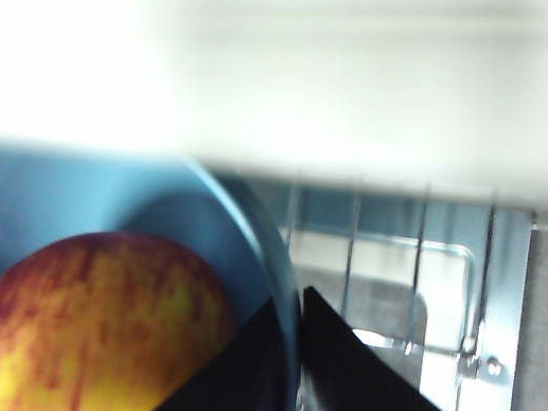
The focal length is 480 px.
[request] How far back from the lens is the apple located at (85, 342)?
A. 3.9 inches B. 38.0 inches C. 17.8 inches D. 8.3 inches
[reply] A.
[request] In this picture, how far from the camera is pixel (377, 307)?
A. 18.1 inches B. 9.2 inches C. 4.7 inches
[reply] B.
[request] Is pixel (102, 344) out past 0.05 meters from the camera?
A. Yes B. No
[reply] A.
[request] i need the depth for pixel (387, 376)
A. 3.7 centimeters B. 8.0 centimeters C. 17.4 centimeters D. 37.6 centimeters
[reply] B.
